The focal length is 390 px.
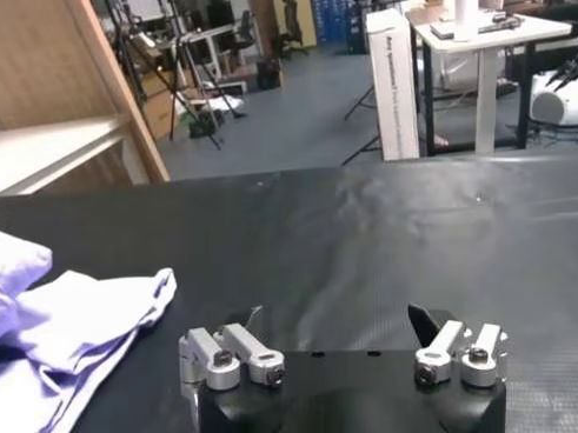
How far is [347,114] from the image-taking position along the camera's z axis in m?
3.325

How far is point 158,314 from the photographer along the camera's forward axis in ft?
1.156

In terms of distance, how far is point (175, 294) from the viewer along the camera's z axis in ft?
1.253

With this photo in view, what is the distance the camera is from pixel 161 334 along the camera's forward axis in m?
0.339

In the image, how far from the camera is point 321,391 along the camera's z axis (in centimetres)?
13.7

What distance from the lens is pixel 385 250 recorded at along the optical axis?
0.366 metres

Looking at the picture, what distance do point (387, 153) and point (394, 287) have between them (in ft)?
3.189

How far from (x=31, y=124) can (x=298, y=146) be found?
179.1 centimetres

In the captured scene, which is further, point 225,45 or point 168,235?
point 225,45

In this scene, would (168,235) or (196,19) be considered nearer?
(168,235)

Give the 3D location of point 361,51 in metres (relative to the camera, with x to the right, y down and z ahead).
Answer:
(1.161, -2.609, 6.082)

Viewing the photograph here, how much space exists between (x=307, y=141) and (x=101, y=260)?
8.791ft

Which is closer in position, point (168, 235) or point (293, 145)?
point (168, 235)

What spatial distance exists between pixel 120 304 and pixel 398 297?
0.250 meters

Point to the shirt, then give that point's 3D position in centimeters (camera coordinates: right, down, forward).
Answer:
[47, 319], at (-20.7, 8.9, 34.6)

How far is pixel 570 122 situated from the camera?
217.9 cm

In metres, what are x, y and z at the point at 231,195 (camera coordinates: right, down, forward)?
(-0.078, -0.028, 0.542)

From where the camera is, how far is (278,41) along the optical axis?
20.664 ft
